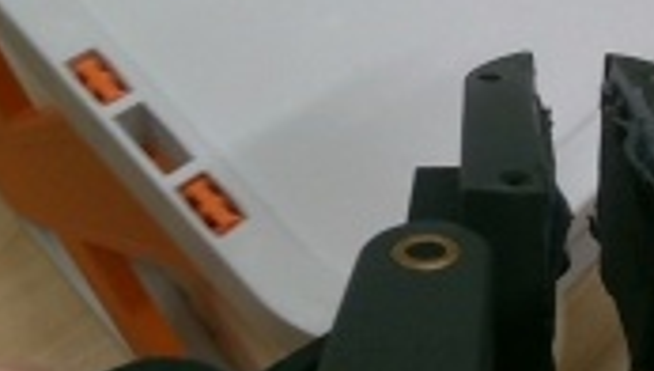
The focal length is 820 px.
Of the spot at (107, 111) and the spot at (383, 278), the one with the larger depth is the spot at (107, 111).
The depth at the spot at (508, 43) is 14.8 cm.
The spot at (103, 28) lies at roughly 14.7 cm from the camera.
The depth of the spot at (440, 206) is 8.8 cm.
In this image, the depth of the spot at (629, 202) is roughly 8.7 cm.
The spot at (640, 20) lies at roughly 15.2 cm from the camera.
